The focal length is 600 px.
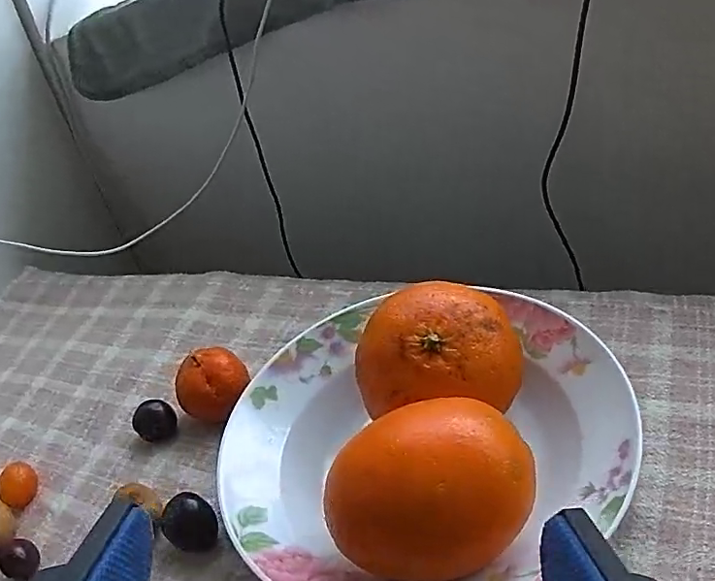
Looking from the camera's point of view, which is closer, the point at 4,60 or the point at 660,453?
the point at 660,453

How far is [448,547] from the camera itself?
17.7cm

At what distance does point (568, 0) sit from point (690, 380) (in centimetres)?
25.2

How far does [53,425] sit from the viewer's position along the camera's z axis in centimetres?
34.6

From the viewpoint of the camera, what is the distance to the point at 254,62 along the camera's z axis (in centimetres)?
45.3

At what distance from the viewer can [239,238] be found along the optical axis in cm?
58.4

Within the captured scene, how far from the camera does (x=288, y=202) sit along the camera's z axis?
52.8cm

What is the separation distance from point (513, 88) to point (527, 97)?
0.037ft

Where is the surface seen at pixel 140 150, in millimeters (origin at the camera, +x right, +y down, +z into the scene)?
(-219, -146, 571)

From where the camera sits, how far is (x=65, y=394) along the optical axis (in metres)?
0.367

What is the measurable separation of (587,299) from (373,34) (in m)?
0.241

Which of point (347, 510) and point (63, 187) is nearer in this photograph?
point (347, 510)

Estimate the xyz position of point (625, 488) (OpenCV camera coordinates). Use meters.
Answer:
(0.099, 0.070, 0.195)

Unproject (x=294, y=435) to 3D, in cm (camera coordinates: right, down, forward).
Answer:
(-3.0, 6.7, 27.3)

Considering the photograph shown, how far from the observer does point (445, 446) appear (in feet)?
0.605

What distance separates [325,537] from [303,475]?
0.037 meters

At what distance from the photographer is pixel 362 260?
53.8 centimetres

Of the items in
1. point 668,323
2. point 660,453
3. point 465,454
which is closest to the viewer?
point 465,454

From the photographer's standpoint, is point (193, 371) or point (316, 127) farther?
point (316, 127)

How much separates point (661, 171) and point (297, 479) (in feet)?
1.083

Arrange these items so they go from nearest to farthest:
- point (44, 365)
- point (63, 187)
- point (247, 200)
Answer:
point (44, 365), point (247, 200), point (63, 187)

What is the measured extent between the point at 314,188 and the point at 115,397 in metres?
0.248

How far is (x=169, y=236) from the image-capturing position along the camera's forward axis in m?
0.632
